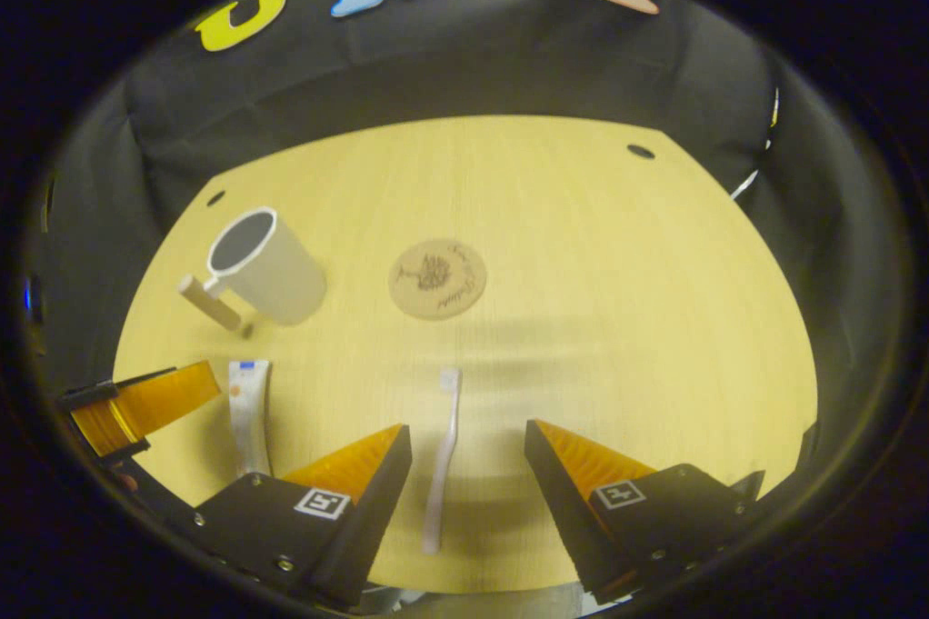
Moving sideways, through which edge could the white cup leave the frame after the shorter trip: left or right?
Answer:
Left.
Compared with the spot now at the image centre, does the white cup slip out of the picture later or earlier when the camera turns right?
Answer:
Earlier.
